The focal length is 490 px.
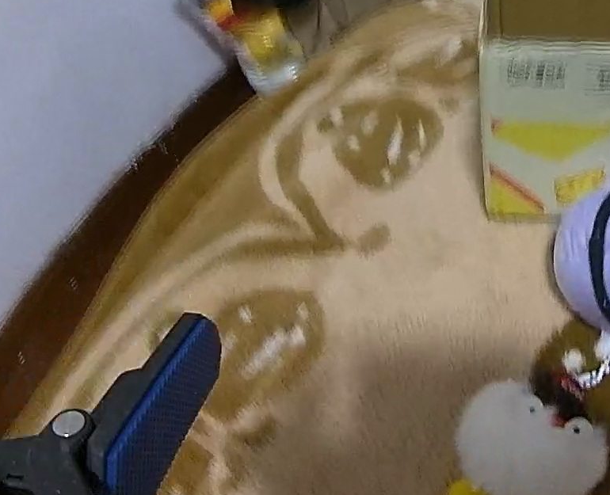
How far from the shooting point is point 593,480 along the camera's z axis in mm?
148

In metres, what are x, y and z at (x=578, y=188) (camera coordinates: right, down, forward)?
(0.139, -0.028, 0.221)

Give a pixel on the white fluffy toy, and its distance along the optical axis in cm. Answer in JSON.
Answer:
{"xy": [532, 446], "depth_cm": 15.6}

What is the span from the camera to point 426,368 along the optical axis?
0.228 metres

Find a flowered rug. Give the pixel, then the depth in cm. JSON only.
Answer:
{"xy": [350, 295], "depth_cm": 26.7}

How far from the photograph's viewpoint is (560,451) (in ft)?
0.500

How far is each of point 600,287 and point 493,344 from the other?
0.202 feet

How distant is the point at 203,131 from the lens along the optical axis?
1218mm

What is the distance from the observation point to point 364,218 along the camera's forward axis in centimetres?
30.9

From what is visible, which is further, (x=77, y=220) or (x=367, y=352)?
(x=77, y=220)

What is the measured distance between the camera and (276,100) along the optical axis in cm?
46.8

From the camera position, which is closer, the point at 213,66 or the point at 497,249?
the point at 497,249

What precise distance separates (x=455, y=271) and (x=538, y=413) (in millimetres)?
103

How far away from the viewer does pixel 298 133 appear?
394mm

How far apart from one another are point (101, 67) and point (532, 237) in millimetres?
986

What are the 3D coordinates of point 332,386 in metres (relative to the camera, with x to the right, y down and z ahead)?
(0.011, 0.070, 0.240)

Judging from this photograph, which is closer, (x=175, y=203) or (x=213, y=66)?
(x=175, y=203)

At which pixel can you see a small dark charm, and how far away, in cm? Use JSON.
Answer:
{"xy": [560, 394], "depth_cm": 17.0}

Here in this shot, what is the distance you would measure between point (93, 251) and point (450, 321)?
0.990 metres

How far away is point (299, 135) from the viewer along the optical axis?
39.1 centimetres
